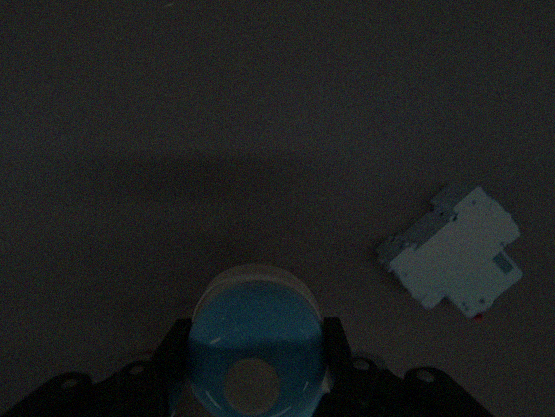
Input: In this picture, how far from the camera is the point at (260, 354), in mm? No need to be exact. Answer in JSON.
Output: {"estimate_mm": 123}
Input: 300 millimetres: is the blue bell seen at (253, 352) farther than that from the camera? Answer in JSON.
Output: {"estimate": false}
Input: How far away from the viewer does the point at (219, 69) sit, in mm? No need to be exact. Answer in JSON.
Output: {"estimate_mm": 228}
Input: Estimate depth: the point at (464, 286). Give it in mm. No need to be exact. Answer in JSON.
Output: {"estimate_mm": 214}
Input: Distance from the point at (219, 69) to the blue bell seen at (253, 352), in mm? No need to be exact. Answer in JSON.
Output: {"estimate_mm": 184}
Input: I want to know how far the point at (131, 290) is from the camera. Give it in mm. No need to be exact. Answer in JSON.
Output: {"estimate_mm": 254}
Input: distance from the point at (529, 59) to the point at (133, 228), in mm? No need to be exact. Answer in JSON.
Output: {"estimate_mm": 299}
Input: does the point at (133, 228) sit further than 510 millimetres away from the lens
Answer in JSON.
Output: {"estimate": false}
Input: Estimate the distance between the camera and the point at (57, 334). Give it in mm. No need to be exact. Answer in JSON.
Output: {"estimate_mm": 260}
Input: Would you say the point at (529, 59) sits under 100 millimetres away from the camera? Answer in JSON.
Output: {"estimate": false}
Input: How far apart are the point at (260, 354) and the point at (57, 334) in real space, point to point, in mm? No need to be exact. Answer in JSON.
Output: {"estimate_mm": 221}
